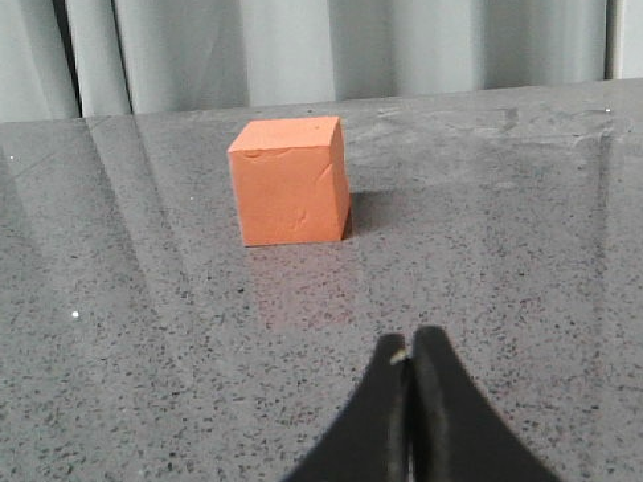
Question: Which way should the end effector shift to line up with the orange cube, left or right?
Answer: left

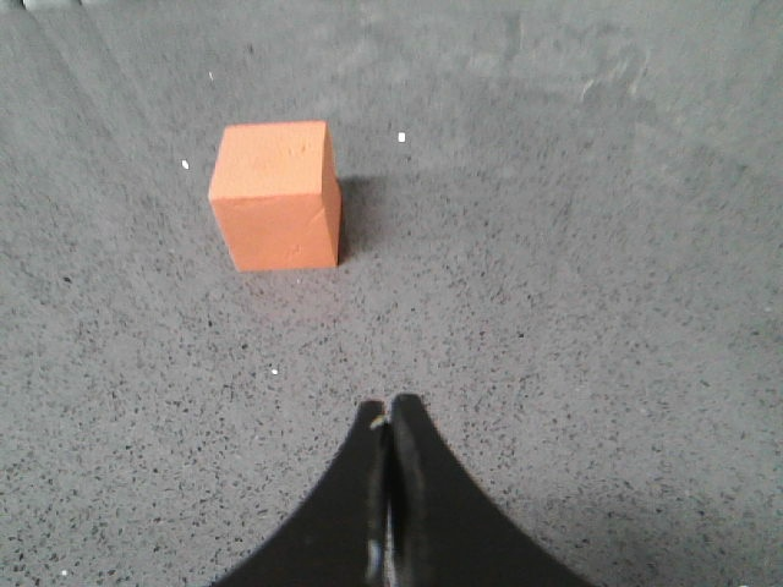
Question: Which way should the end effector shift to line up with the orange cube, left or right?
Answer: left

